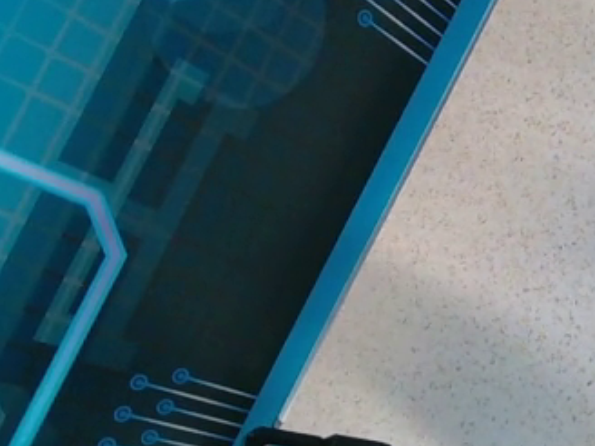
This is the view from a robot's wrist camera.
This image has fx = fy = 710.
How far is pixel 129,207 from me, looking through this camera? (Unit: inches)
~27.9 in
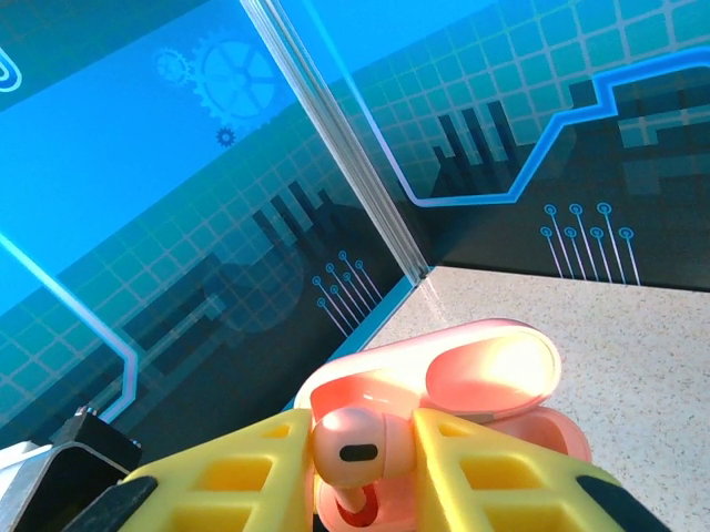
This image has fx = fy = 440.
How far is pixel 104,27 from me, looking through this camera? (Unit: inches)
~23.3 in
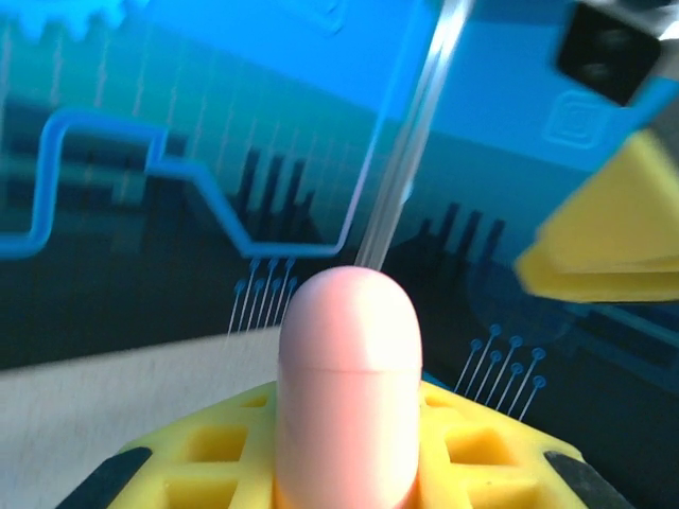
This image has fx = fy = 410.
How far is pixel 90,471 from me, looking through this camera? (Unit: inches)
~14.6 in
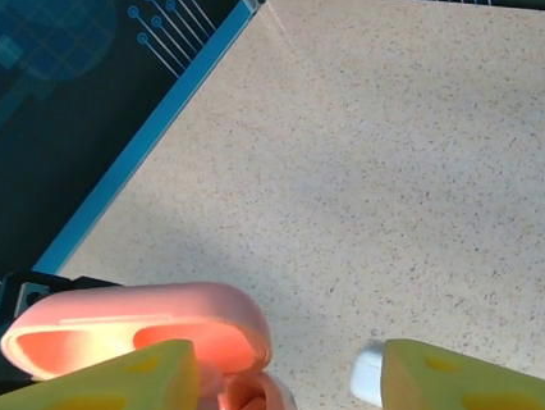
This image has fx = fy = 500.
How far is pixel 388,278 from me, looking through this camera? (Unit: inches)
~19.7 in
